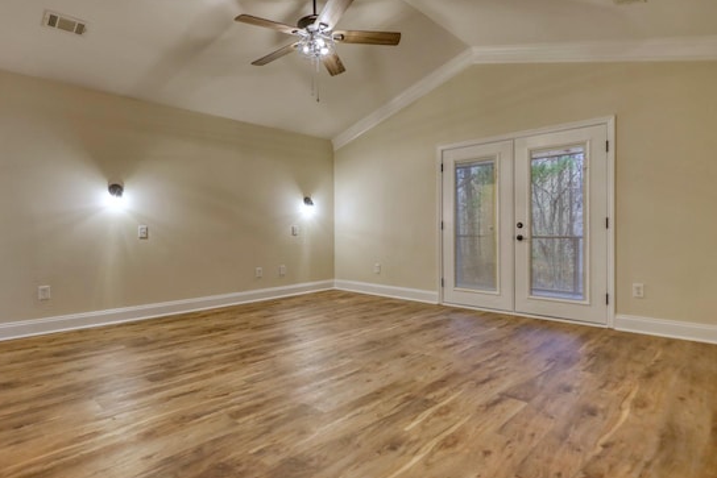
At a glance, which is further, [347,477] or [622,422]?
[622,422]

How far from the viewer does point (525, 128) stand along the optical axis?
15.3 ft

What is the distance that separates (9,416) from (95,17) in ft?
9.99

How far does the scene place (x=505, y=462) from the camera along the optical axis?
185 centimetres

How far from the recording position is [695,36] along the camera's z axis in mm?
3614

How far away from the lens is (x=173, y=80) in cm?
429

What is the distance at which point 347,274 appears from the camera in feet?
21.5

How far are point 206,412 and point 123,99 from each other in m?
3.75

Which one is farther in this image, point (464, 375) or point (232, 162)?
point (232, 162)

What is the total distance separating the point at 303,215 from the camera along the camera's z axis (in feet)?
20.5

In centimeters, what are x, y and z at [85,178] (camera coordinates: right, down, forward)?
(-290, -64, 408)

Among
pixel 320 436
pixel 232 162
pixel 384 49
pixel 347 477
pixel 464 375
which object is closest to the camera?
pixel 347 477

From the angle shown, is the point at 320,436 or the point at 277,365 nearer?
the point at 320,436

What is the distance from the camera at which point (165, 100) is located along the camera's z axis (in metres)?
4.61

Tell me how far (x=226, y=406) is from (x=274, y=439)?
1.67 feet

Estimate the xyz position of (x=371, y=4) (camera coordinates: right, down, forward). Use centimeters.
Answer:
(11, -225, 380)

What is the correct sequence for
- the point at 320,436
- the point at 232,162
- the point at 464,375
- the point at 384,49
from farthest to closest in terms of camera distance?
the point at 232,162, the point at 384,49, the point at 464,375, the point at 320,436

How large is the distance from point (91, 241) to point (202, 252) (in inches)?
49.6

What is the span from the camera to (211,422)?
217 cm

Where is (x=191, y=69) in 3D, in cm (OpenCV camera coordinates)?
(-179, -182, 417)

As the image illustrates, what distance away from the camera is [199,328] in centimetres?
415

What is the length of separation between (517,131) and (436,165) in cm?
108

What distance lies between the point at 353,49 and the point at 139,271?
3.52 m
